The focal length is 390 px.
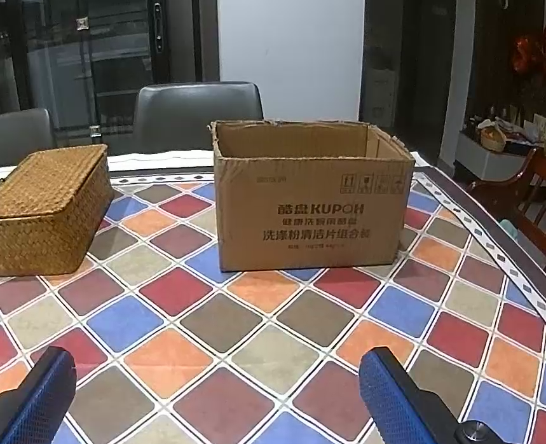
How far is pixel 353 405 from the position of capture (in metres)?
0.320

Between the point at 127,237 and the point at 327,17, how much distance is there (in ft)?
4.255

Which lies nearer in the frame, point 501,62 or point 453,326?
point 453,326

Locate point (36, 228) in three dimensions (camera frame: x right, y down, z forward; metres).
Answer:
(-0.289, 0.004, 0.418)

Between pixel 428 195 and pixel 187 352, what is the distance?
0.551 m

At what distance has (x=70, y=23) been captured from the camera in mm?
1375

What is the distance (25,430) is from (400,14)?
4.004 meters

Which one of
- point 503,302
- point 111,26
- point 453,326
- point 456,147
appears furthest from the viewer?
point 456,147

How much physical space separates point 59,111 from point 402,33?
3126mm

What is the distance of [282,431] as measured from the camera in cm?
29.4

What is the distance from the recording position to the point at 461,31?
233.9 cm

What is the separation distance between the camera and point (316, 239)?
470 millimetres

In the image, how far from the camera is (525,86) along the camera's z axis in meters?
2.311

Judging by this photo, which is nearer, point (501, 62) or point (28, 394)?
point (28, 394)

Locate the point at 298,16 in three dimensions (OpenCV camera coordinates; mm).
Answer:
(124, -812, 1404)

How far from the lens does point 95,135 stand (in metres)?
1.643

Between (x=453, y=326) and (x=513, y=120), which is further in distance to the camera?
(x=513, y=120)

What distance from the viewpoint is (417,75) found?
3.229 m

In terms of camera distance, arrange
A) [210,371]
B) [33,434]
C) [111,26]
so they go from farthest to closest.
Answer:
[111,26] → [210,371] → [33,434]

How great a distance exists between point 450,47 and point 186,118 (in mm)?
2436

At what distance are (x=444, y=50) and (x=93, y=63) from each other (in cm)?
254.0

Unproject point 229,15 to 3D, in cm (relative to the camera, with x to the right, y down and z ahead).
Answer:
(-14.6, -80.7, 137.1)

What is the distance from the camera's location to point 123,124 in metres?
1.661
